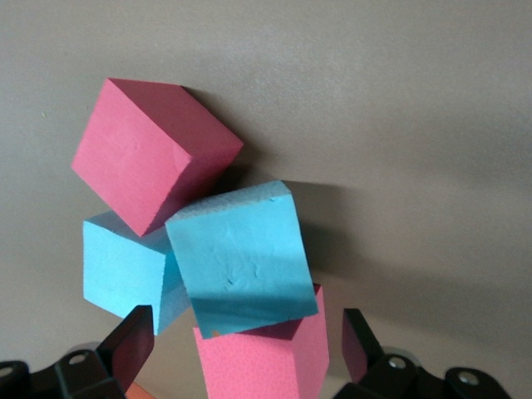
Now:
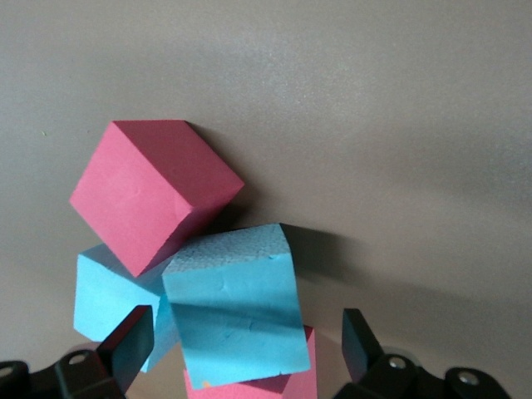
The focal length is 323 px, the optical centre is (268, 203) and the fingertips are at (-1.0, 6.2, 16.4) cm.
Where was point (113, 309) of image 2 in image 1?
[121, 273]
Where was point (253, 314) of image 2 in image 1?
[257, 258]
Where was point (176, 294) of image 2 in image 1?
[180, 242]
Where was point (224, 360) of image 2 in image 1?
[232, 307]
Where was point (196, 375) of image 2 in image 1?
[205, 324]
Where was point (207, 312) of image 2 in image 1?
[212, 259]
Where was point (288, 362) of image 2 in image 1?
[296, 307]
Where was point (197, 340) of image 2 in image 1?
[204, 287]
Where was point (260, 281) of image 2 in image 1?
[263, 224]
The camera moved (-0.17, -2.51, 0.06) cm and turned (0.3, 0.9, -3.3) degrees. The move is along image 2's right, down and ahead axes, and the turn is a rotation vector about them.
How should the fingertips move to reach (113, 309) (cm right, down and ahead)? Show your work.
Same point in image 1: (121, 273)
Lens distortion: small
With the camera's turn undone = (121, 273) rotated by (-0.3, -0.9, 3.3) degrees = (111, 266)
Parallax in y = 266 − 309 = -43 px
Pixels from centre = 266 − 203 = 63 px
Depth = (focal length × move down − pixels from centre × move ahead) ÷ parallax = (323 × (-2.51) − 63 × 0.06) ÷ (-43) = (-810.73 − 3.78) ÷ (-43) = -814.51 ÷ (-43) = 18.9 cm
Right of the camera = (x − centre x) × depth ÷ focal length = (113 − 268) × 18.9 ÷ 323 = -9.1 cm
Down from the camera = (y − centre y) × depth ÷ focal length = (309 − 203) × 18.9 ÷ 323 = 6.2 cm
Offset = (right, down, depth) − fingertips = (-9.1, 6.2, 18.9) − (-1.0, 6.2, 16.4) = (-8.1, 0.0, 2.5) cm
Between the fingers? no
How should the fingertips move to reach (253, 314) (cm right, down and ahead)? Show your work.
Same point in image 1: (257, 258)
Lens distortion: small
With the camera's turn undone = (257, 258) rotated by (-0.3, -0.9, 3.3) degrees = (249, 259)
Parallax in y = 259 − 314 = -55 px
Pixels from centre = 259 − 203 = 56 px
Depth = (focal length × move down − pixels from centre × move ahead) ÷ parallax = (323 × (-2.51) − 56 × 0.06) ÷ (-55) = (-810.73 − 3.36) ÷ (-55) = -814.09 ÷ (-55) = 14.8 cm
Right of the camera = (x − centre x) × depth ÷ focal length = (253 − 268) × 14.8 ÷ 323 = -0.7 cm
Down from the camera = (y − centre y) × depth ÷ focal length = (314 − 203) × 14.8 ÷ 323 = 5.1 cm
Offset = (right, down, depth) − fingertips = (-0.7, 5.1, 14.8) − (-1.0, 6.2, 16.4) = (0.3, -1.1, -1.6) cm
Between the fingers? maybe
